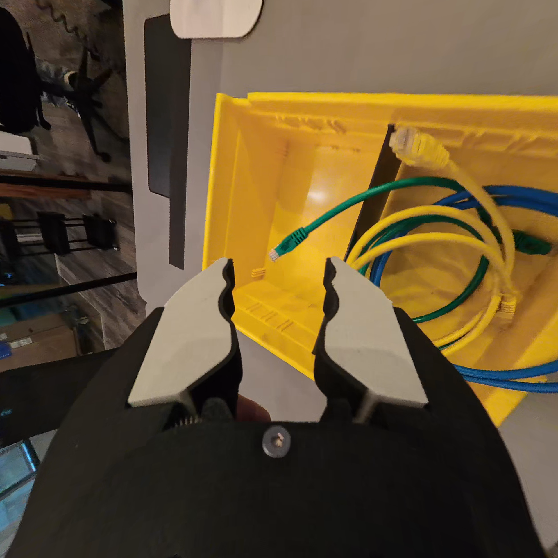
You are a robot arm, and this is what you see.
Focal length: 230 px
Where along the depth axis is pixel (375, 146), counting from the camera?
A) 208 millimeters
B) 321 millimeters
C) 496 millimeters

A

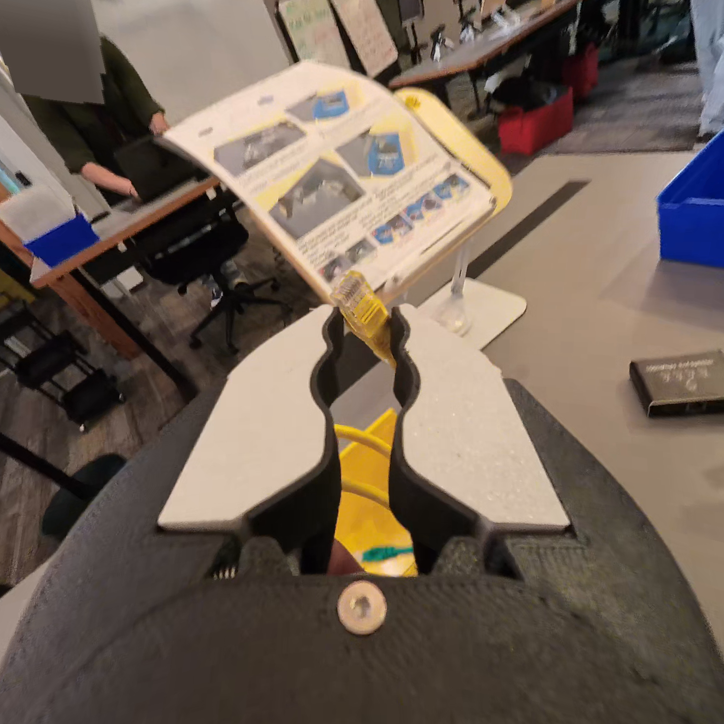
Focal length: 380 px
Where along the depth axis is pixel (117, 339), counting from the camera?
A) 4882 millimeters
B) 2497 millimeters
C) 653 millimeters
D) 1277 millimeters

B

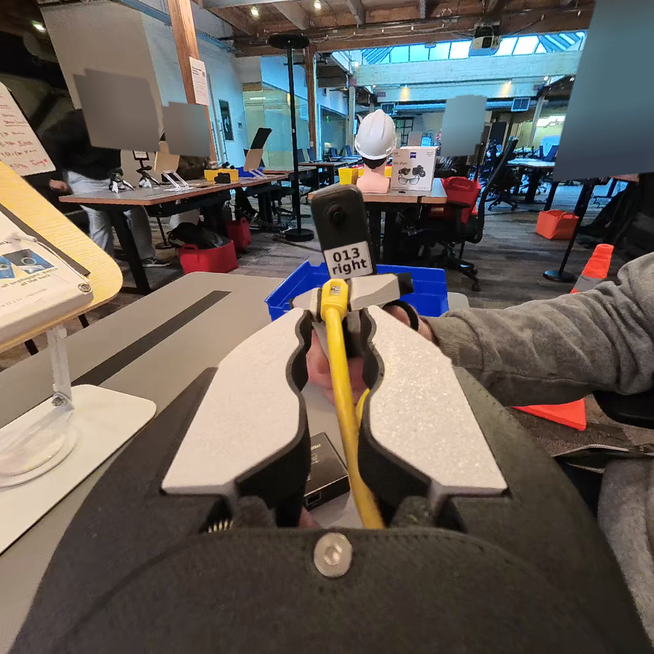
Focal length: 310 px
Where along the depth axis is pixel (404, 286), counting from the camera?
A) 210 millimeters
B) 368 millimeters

A

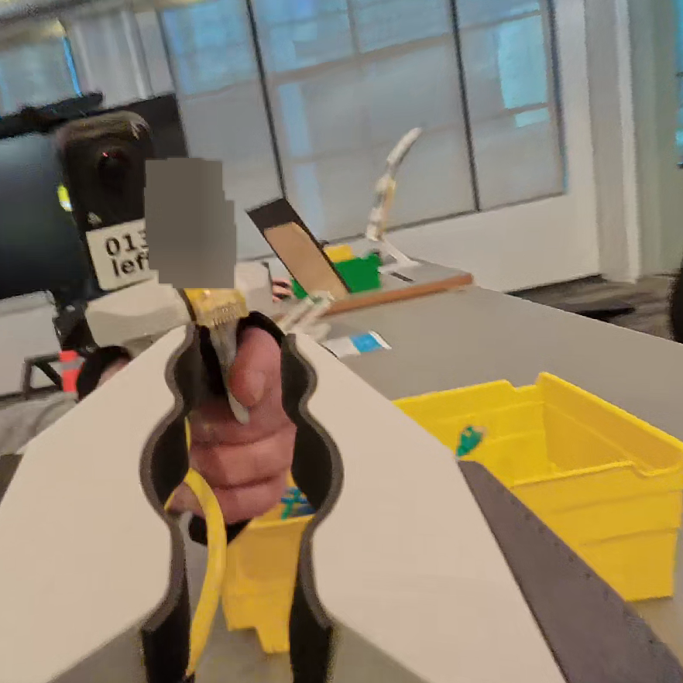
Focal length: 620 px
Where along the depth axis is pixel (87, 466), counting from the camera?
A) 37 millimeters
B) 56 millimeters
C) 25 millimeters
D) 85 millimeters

D

